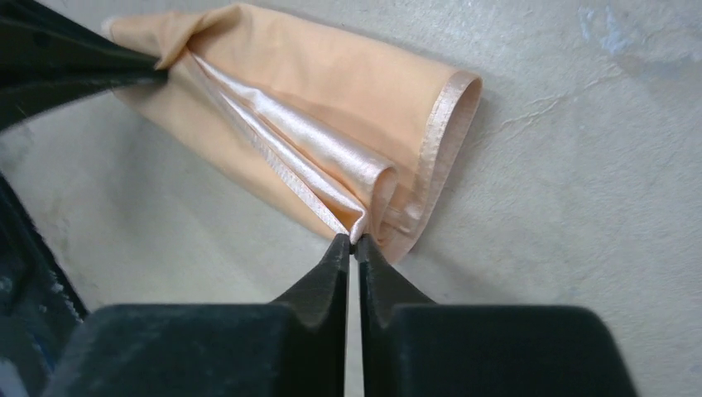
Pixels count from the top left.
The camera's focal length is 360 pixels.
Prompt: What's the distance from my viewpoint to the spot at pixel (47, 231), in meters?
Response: 0.335

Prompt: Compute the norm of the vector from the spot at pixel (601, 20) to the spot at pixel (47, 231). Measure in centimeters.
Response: 44.8

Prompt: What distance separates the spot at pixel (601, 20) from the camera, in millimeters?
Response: 145

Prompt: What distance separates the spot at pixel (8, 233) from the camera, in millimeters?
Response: 348

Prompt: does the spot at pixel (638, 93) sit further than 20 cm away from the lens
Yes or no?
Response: No

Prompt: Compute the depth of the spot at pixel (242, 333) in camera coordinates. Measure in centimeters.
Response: 3.2

